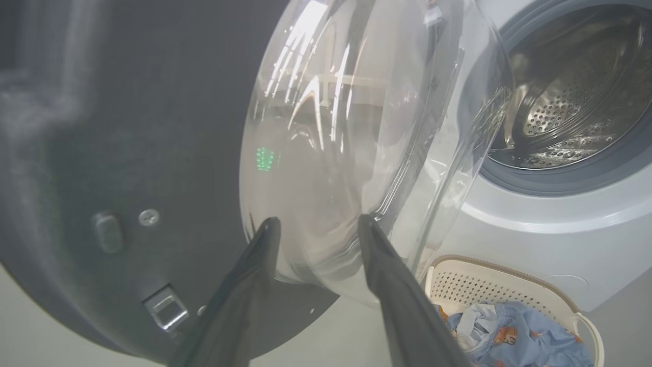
What's the camera depth reading for the surface at (515, 199)? -> 49.2 cm.
Estimate how far the surface at (527, 115) lies from the surface at (535, 102) in the physical scene. -> 3.8 cm.
From the camera's point of view, is the surface at (574, 34) or the surface at (535, 102) farther away? -> The surface at (535, 102).
